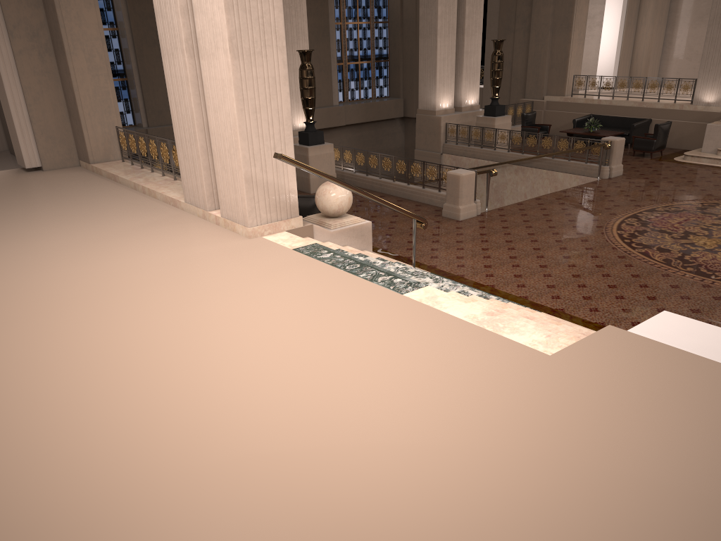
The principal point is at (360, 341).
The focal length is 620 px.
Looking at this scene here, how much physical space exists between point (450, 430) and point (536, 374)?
920mm

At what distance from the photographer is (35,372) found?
4456 millimetres

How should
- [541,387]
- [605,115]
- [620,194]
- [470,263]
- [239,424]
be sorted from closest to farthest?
[239,424], [541,387], [470,263], [620,194], [605,115]

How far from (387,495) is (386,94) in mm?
24116

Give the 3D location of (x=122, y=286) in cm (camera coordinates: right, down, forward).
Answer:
(-229, -53, 596)

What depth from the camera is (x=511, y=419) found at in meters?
3.73

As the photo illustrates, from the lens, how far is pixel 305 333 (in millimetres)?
4890

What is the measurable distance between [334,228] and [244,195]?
140 centimetres

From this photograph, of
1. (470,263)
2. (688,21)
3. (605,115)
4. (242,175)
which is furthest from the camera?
(688,21)

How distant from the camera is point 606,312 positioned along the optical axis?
739 centimetres

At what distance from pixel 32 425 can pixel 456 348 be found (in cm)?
288

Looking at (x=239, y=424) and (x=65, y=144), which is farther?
(x=65, y=144)

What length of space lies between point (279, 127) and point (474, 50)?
12233 mm

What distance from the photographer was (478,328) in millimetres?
4869

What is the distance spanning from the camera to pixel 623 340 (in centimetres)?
461

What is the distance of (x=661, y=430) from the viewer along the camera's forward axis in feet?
11.8

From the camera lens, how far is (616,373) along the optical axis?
4176mm

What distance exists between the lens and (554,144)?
14.5 metres

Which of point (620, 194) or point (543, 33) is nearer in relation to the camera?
point (620, 194)

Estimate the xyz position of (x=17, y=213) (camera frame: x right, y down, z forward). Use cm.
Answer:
(-479, -180, 867)

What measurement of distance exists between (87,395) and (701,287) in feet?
24.2

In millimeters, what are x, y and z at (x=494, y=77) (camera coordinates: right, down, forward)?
(3475, -6852, 16070)
